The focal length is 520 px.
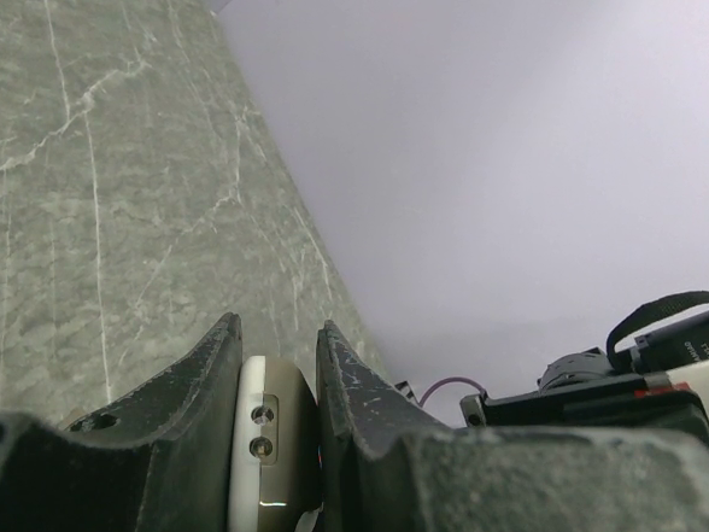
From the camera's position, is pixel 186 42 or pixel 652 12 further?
pixel 186 42

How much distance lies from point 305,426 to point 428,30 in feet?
2.502

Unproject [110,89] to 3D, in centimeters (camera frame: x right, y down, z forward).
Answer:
(-26.1, -18.9, 53.2)

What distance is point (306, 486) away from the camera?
0.360 ft

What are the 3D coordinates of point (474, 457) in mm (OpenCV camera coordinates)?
(8, 12, 34)

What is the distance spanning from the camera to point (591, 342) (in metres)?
0.725

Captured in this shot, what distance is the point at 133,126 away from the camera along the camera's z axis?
537mm

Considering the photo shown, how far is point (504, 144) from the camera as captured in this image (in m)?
0.743

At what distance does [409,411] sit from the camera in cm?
8.6

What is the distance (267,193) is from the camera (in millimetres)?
732

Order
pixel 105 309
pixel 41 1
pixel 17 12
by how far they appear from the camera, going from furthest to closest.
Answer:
pixel 41 1
pixel 17 12
pixel 105 309

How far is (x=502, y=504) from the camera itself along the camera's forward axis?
32 millimetres

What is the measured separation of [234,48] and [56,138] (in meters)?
0.530

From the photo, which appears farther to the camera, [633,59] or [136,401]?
[633,59]

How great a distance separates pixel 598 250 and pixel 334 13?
1.723 feet

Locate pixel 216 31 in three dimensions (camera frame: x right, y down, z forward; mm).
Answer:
(-229, -387, 840)

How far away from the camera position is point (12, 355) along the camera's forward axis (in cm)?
31.8

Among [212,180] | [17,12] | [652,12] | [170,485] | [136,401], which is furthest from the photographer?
[652,12]

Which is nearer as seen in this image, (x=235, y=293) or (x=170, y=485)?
(x=170, y=485)

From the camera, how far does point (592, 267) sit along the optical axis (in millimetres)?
717

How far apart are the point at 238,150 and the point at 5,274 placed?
1.378ft

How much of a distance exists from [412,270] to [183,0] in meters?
0.553

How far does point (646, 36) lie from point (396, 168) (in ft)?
1.150
